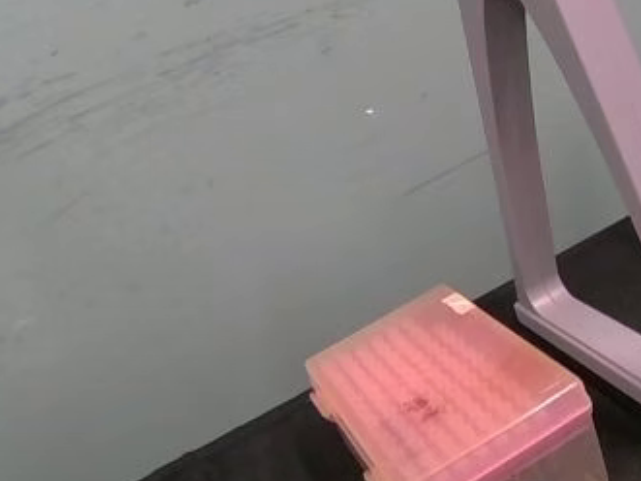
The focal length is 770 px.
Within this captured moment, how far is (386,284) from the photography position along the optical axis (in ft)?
2.500

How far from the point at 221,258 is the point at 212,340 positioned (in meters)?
0.082

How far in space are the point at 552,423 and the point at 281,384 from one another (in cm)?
51.8

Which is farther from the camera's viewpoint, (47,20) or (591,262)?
(47,20)

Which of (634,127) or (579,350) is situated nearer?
(634,127)

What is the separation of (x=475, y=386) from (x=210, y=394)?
1.620 feet

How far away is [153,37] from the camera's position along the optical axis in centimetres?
63.2

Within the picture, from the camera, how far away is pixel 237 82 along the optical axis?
0.662 m

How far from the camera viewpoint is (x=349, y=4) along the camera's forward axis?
2.191ft

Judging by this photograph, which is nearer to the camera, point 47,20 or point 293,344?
point 47,20

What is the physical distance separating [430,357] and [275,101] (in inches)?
15.60

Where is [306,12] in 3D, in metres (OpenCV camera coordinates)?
(-0.012, -0.196, 0.660)

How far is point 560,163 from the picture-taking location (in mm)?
770

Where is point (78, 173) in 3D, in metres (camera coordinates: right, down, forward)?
(-0.203, -0.056, 0.650)

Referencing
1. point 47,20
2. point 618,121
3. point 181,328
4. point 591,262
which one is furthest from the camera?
point 181,328

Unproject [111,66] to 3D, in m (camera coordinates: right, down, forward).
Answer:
(-0.170, -0.142, 0.629)

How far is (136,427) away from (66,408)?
0.068m

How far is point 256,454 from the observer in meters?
0.424

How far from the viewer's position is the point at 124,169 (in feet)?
2.162

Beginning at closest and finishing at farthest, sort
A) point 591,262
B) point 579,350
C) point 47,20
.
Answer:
1. point 579,350
2. point 591,262
3. point 47,20

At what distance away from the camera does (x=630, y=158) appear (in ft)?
0.848

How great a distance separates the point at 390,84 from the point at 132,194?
0.250 m

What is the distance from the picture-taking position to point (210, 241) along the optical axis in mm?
702
